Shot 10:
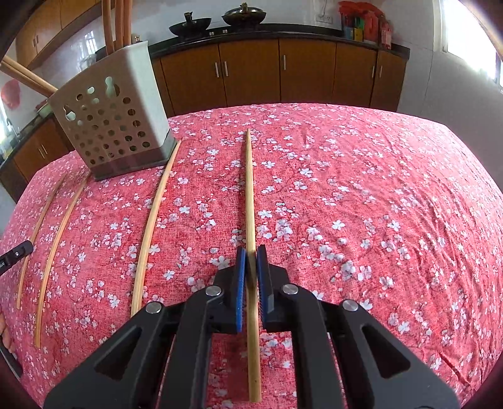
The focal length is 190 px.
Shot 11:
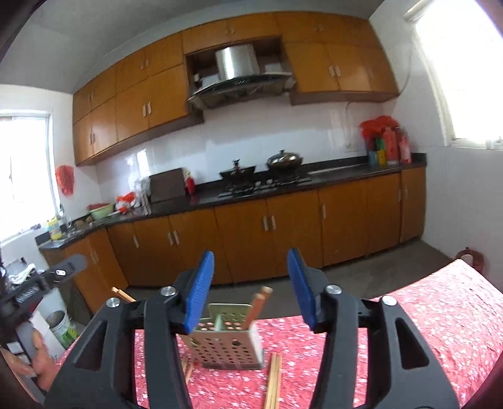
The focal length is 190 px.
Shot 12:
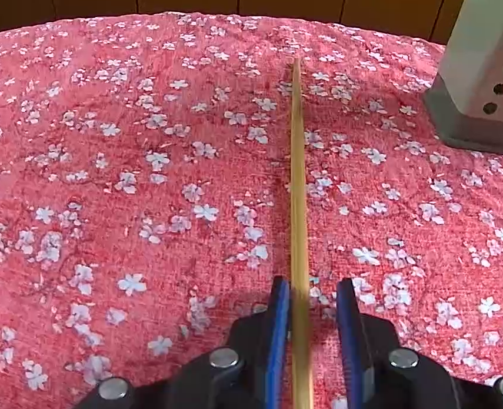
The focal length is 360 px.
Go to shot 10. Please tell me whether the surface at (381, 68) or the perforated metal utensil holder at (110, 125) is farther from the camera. the surface at (381, 68)
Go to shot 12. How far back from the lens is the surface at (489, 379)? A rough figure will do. 4 inches
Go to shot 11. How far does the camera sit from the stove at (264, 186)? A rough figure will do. 58 inches
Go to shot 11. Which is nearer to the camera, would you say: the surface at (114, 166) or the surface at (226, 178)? the surface at (226, 178)
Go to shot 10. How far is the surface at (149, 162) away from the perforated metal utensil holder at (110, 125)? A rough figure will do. 3 inches
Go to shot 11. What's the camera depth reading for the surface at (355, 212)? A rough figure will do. 53 inches
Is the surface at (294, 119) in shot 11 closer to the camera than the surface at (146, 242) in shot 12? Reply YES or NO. NO
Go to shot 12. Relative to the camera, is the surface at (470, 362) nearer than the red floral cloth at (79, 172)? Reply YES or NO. YES
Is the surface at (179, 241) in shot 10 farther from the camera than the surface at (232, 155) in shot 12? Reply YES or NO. NO
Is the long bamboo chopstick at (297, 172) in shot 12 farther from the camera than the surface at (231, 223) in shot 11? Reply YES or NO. NO
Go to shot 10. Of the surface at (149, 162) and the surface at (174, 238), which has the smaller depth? the surface at (174, 238)
